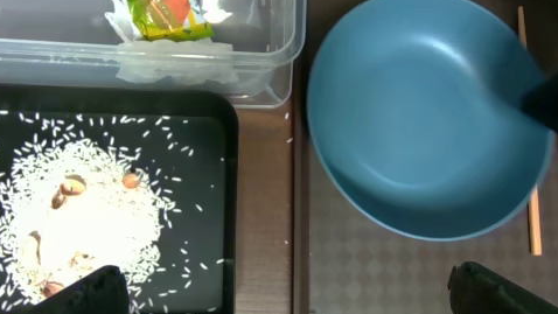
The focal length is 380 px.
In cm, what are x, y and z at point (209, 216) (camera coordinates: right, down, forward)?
(-5.6, 4.8, 30.9)

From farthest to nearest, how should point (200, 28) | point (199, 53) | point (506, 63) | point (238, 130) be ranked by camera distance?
1. point (506, 63)
2. point (238, 130)
3. point (200, 28)
4. point (199, 53)

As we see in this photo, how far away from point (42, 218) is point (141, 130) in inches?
3.93

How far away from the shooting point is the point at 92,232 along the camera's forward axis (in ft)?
0.971

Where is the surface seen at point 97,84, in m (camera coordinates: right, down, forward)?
(-0.135, -0.054, 0.283)

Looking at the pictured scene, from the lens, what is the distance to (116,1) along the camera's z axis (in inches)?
10.40

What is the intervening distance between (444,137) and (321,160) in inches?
4.92

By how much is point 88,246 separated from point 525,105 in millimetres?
367

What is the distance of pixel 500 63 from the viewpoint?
0.334 metres

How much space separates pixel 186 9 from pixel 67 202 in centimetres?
17.4

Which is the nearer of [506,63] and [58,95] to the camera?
[58,95]

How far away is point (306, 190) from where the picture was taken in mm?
320

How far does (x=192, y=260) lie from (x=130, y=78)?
146 mm

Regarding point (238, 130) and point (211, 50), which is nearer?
point (211, 50)

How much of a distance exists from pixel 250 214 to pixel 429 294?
0.542 ft

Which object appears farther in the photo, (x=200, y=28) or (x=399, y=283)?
(x=399, y=283)

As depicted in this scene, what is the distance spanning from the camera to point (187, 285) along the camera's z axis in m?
0.299

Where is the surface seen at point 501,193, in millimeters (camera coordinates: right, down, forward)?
(185, 30, 310)

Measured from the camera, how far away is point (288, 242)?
0.314 m

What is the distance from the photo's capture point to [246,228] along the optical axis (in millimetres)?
313

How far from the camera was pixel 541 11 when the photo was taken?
372mm

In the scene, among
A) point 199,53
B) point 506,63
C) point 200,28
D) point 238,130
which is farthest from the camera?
point 506,63

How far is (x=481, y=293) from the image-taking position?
0.082m
